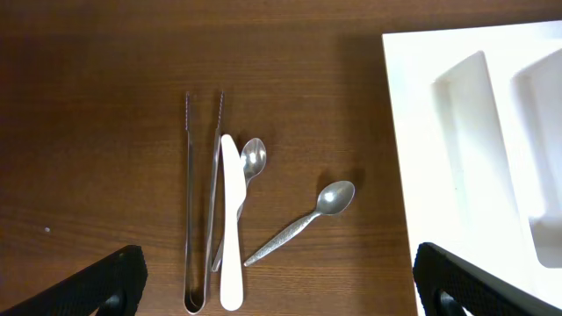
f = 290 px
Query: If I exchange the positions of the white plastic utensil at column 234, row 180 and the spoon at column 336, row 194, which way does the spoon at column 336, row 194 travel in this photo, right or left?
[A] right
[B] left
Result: [B]
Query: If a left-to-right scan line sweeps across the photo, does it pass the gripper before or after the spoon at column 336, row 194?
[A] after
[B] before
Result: [B]
